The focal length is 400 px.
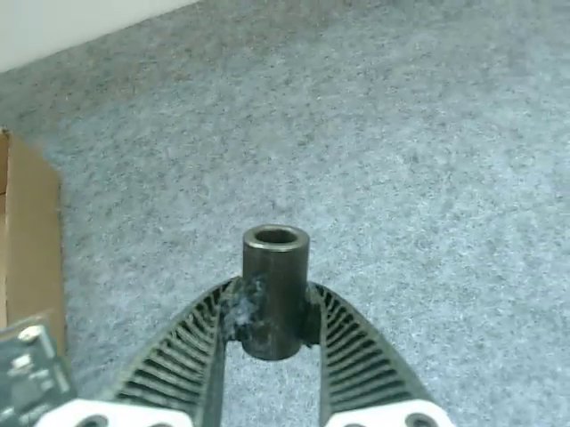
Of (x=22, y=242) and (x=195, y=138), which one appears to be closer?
(x=22, y=242)

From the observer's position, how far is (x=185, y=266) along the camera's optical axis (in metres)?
0.248

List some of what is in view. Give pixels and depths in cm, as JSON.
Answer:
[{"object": "dark metal sleeve", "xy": [275, 262], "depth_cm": 10.4}]

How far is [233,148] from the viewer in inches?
11.36

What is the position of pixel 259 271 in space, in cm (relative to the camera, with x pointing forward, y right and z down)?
(10.6, -0.9, 1.5)

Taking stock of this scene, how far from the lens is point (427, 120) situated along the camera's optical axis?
0.276 meters

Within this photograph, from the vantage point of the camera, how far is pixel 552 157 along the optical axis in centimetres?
24.9

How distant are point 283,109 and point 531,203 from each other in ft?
0.575

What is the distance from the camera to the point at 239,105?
30.9cm

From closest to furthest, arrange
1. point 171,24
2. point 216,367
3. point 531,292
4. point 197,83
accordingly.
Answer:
1. point 216,367
2. point 531,292
3. point 197,83
4. point 171,24

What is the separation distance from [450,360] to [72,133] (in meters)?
0.311

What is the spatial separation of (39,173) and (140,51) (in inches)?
5.83

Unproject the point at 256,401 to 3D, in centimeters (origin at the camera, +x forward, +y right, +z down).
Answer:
(20.5, -1.9, 9.6)

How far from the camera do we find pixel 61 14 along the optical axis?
34.9 centimetres

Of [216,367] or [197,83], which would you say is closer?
[216,367]

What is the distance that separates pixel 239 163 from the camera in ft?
0.923

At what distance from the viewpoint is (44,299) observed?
229 millimetres

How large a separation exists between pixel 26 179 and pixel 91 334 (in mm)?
108
